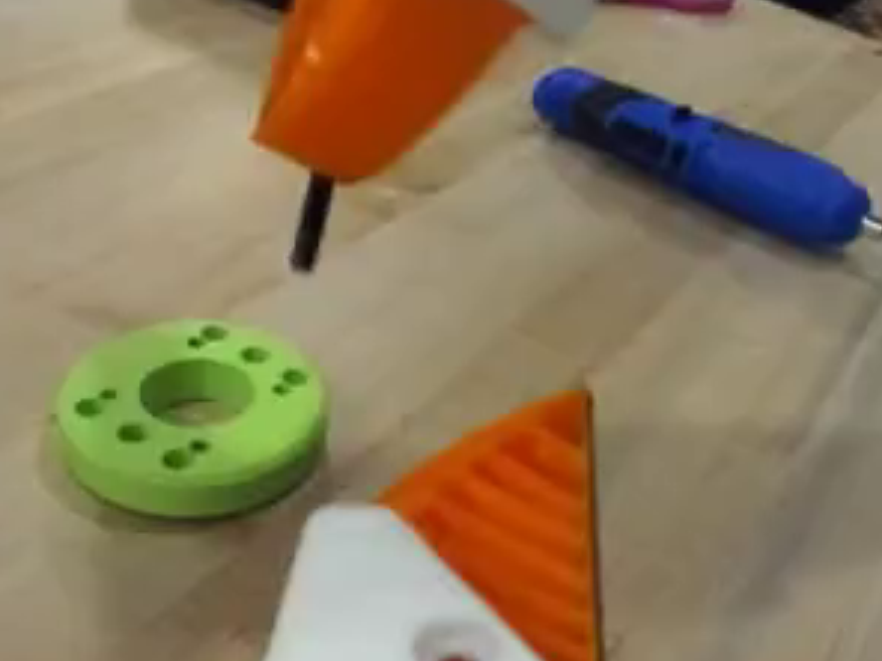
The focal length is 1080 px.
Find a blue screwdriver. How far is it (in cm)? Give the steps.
Location: (773, 186)
Edge pixels: (697, 197), (729, 126)
Apparent size = sqrt((729 - 697)^2 + (197 - 126)^2) = 78 px
True size: about 4.2 cm
Distance = focal length * true size / apparent size = 1080 * 4.2 / 78 = 58.2 cm
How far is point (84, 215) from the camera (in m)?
0.485
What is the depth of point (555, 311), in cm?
50.4
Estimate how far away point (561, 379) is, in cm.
46.3
